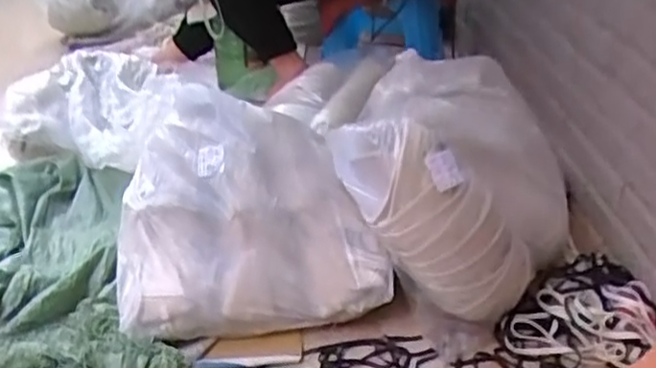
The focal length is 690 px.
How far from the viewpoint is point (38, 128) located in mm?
1545

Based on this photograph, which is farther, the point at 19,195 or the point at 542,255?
the point at 19,195

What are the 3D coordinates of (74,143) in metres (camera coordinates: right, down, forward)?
(-0.559, -0.090, 1.523)

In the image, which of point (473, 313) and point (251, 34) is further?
point (251, 34)

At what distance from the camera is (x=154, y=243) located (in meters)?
1.04

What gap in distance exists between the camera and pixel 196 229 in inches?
41.31

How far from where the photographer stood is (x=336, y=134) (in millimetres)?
1135

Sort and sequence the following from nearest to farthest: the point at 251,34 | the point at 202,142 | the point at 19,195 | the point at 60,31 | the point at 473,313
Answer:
the point at 473,313, the point at 202,142, the point at 19,195, the point at 251,34, the point at 60,31

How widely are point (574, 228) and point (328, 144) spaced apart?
0.56m

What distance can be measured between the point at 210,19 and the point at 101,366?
3.635 feet

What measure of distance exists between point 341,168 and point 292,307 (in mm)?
232

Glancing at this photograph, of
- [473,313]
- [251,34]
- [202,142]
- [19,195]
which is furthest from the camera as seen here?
[251,34]

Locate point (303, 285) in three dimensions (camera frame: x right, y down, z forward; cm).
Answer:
(-3.7, 15.4, 104.9)

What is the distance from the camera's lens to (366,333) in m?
1.06

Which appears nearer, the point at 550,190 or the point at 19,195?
the point at 550,190

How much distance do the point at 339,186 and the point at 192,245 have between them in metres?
0.24

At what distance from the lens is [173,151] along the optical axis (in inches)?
43.99

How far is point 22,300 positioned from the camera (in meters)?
1.09

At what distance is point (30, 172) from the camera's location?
146.6cm

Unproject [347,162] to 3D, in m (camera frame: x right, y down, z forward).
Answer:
(0.031, -0.034, 1.093)

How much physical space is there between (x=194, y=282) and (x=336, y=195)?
25.7 cm

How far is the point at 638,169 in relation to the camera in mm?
1138

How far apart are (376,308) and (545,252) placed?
310 millimetres
